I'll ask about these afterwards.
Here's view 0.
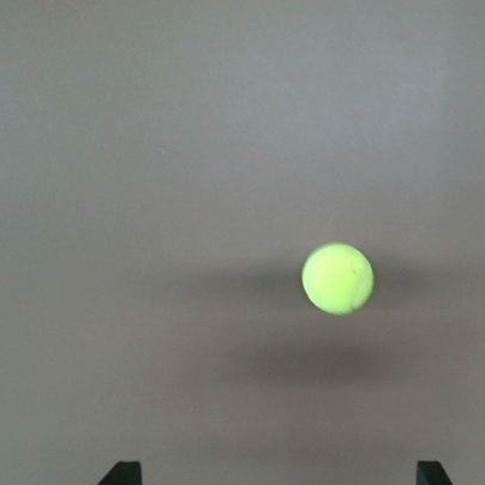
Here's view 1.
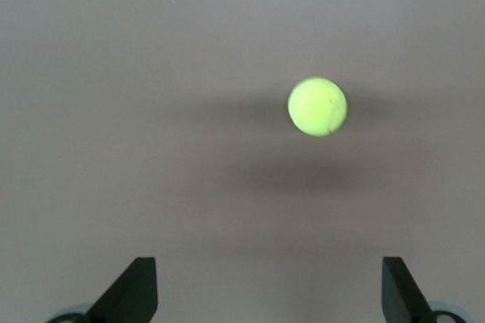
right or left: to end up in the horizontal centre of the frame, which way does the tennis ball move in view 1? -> Left
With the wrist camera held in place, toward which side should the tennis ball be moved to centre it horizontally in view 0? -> Left
